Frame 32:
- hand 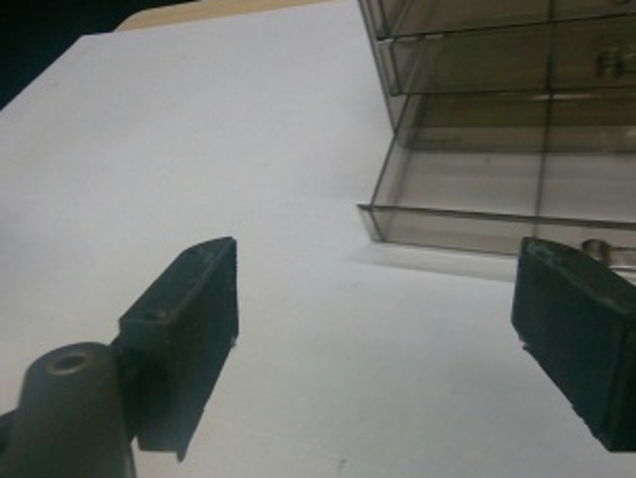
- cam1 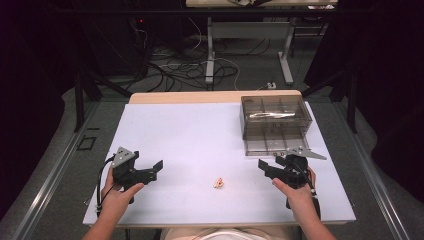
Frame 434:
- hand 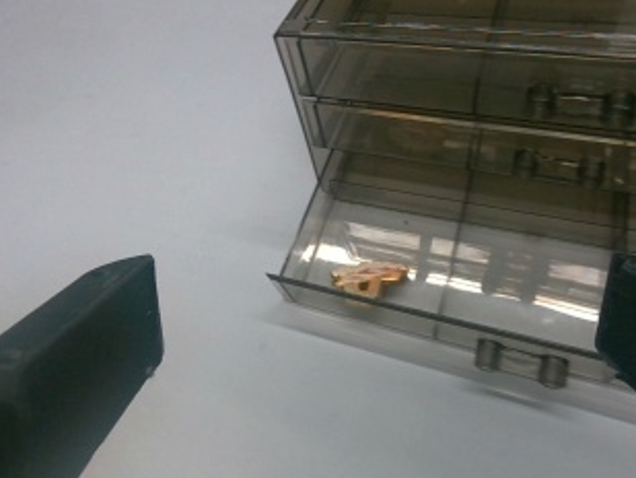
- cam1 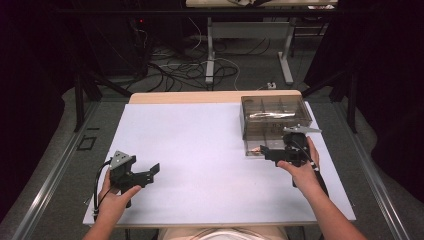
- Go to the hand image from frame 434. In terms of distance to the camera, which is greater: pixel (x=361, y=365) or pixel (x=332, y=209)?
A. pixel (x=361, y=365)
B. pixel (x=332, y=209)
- B. pixel (x=332, y=209)
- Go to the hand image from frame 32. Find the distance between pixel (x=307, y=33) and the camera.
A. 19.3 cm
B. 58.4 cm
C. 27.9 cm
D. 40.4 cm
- D. 40.4 cm
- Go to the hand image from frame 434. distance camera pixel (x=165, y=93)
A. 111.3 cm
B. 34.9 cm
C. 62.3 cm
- B. 34.9 cm
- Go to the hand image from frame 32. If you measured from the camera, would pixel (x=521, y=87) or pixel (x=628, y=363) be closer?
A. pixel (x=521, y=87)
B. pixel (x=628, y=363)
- B. pixel (x=628, y=363)
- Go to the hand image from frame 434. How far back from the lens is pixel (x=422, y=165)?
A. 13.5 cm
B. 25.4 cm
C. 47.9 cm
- B. 25.4 cm
